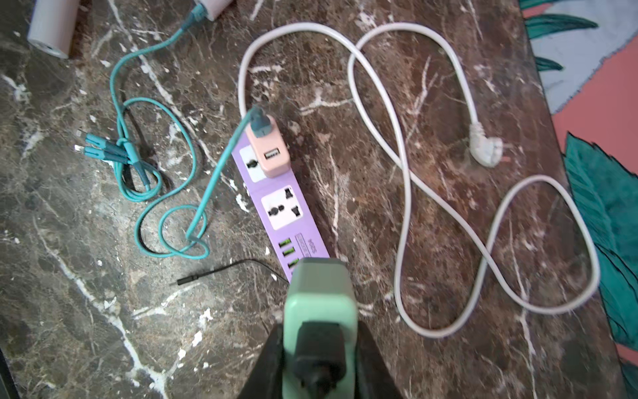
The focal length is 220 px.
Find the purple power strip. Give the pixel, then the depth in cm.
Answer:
(280,193), 22.8 cm

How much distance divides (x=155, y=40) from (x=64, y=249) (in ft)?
0.719

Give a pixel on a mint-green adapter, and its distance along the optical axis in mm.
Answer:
(321, 304), 76 mm

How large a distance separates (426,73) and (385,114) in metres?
0.082

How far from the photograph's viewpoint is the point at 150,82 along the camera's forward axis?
23.6cm

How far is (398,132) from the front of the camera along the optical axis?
26.3cm

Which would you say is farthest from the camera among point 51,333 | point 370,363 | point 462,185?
point 462,185

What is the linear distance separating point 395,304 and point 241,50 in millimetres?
339

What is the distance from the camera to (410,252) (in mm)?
288

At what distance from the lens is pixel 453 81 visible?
30.5 centimetres

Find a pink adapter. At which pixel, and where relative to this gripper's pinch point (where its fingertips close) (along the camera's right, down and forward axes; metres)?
[271,152], offset (-0.037, -0.091, 0.087)

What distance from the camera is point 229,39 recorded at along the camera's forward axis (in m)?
0.252

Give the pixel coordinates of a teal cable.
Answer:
[144, 51]

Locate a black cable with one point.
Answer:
[191, 278]

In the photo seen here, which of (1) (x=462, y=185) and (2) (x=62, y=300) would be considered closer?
(2) (x=62, y=300)

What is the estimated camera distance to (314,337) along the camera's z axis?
69 mm

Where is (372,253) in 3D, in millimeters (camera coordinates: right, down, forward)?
(70, 56, 278)

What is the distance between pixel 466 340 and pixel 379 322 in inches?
5.11

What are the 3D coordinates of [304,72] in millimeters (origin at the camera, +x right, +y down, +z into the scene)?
(-13, -147, 267)

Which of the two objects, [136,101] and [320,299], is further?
[136,101]

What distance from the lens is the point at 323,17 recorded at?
0.273 metres

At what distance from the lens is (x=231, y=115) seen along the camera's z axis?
0.251 meters
